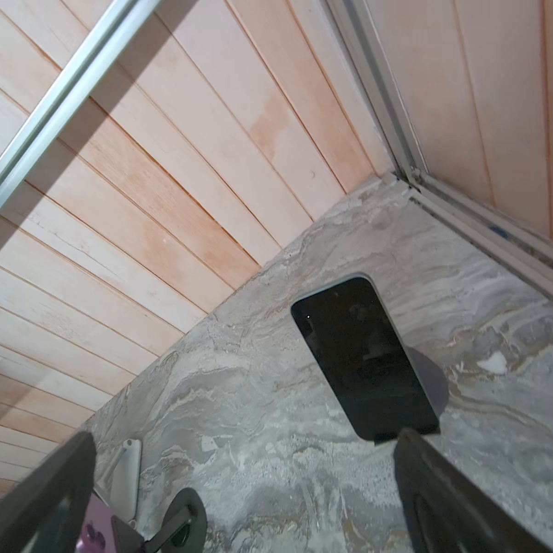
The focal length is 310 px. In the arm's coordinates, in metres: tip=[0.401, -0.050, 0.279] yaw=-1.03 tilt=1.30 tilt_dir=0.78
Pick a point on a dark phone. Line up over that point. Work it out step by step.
Dark phone: pixel (343, 321)
Going straight down, the gripper lands at: (458, 523)
Offset right in the image ≈ -0.006 m
Offset up in the image ≈ 0.116 m
Image right, in the arm's axes = (cos(yaw), sin(yaw)) = (cos(-1.03), sin(-1.03)) = (0.515, -0.857)
Image up, in the arm's axes = (-sin(yaw), cos(yaw)) = (0.857, 0.515)
Move = offset right * image right + offset up * image up = -0.006 * (0.515, -0.857) + 0.116 * (0.857, 0.515) = (0.096, 0.065) m
New position = tip + move = (0.401, -0.050) + (0.096, 0.065) = (0.497, 0.015) m
Distance to move = sqrt(0.096^2 + 0.065^2) = 0.116 m
Lined up to begin with (within 0.02 m)? 0.116 >= 0.02, so no
